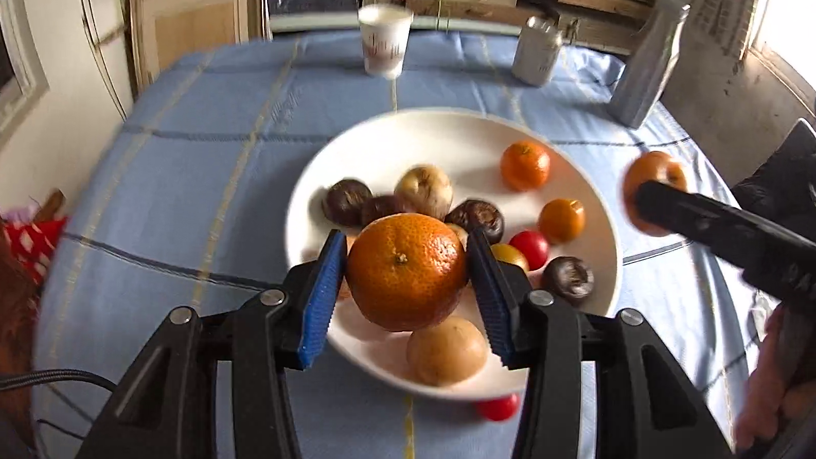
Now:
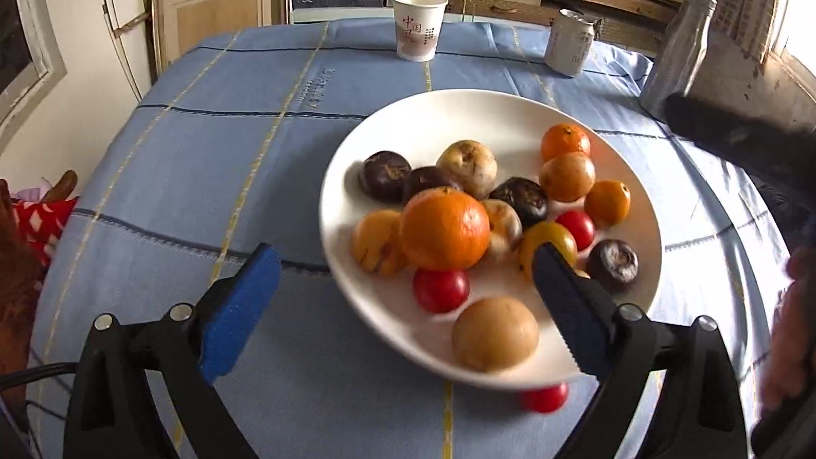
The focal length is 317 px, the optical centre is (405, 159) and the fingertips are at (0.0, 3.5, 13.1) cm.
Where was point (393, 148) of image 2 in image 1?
[355, 175]
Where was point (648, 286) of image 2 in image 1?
[600, 302]
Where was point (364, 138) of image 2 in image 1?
[327, 165]
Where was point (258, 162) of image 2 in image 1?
[232, 186]
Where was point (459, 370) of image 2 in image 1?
[413, 383]
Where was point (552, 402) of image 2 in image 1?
[505, 411]
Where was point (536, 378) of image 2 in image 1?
[487, 390]
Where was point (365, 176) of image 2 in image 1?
[327, 202]
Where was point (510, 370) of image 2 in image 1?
[461, 383]
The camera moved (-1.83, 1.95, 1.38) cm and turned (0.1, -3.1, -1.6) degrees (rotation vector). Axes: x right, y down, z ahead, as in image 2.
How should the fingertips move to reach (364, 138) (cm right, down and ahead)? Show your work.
In image 1: (327, 165)
Lens distortion: small
Without the rotation = (327, 165) rotated by (-0.1, 3.1, 1.6) degrees = (345, 164)
Parallax in y = 164 - 138 = 26 px
Pixels from centre = 164 - 159 = 5 px
Depth = (focal length · move down - pixels from centre · move ahead) / parallax = (317 · 1.95 - 5 · 1.38) / 26 = (618.15 - 6.9) / 26 = 611.25 / 26 = 23.5 cm
Right of the camera = (x - centre x) · depth / focal length = (364 - 405) · 23.5 / 317 = -3.0 cm
Down from the camera = (y - centre y) · depth / focal length = (138 - 159) · 23.5 / 317 = -1.6 cm
Offset = (right, down, depth) - fingertips = (-3.0, -1.6, 23.5) - (0.0, 3.5, 13.1) = (-3.0, -5.1, 10.4) cm
If I closed now, would that point be between the fingertips? no
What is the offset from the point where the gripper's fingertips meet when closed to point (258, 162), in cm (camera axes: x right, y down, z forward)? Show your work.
In image 1: (232, 186)
Lens distortion: too large to triangulate
Estimated depth ≈ 26.1 cm
Right of the camera ≈ -13.1 cm
Down from the camera ≈ 0.2 cm
Offset = (right, down, depth) - fingertips = (-13.1, 0.2, 26.1) - (0.0, 3.5, 13.1) = (-13.1, -3.3, 13.0) cm
If I closed now, would that point be between the fingertips? no
